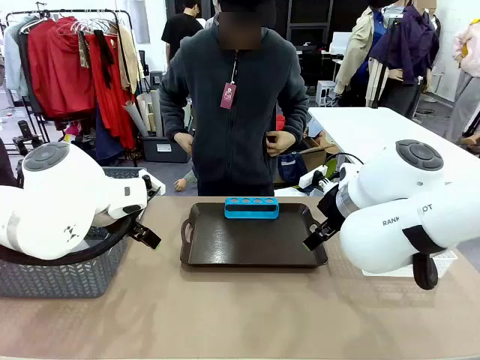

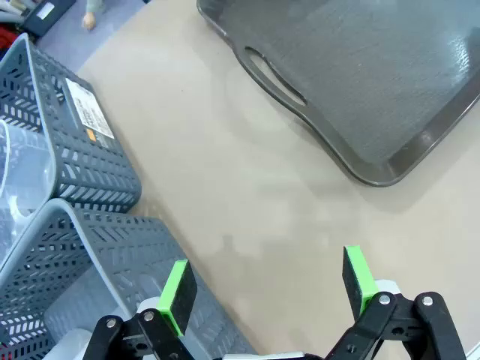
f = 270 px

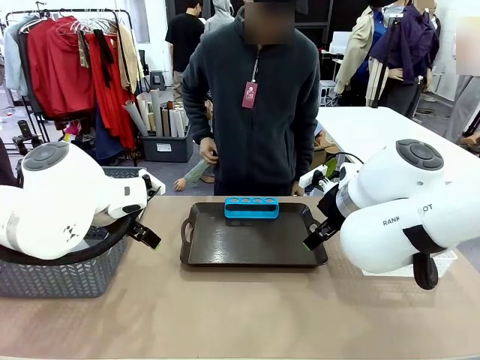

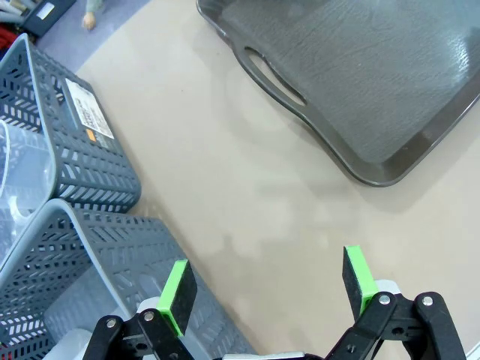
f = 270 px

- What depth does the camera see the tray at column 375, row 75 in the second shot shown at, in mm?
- around 229 millimetres
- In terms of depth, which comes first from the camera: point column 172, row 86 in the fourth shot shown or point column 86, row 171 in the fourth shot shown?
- point column 86, row 171 in the fourth shot shown
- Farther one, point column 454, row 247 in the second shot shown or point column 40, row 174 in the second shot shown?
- point column 40, row 174 in the second shot shown
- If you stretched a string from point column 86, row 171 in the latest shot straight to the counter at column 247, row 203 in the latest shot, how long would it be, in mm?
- around 145 millimetres
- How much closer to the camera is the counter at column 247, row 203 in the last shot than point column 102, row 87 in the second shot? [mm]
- 59 millimetres
